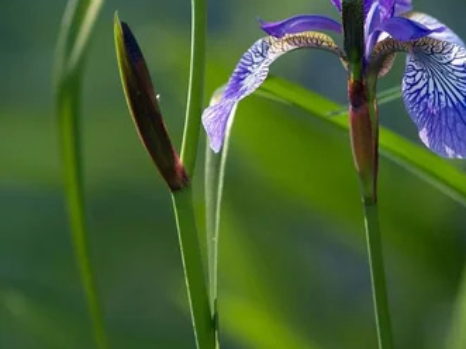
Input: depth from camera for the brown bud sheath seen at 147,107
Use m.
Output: 0.460 m
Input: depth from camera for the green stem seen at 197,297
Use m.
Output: 0.454 m
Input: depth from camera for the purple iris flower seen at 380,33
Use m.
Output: 0.494 m
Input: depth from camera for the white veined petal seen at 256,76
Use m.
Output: 0.453 m
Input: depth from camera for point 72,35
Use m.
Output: 0.576 m
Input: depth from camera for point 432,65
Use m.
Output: 0.462 m
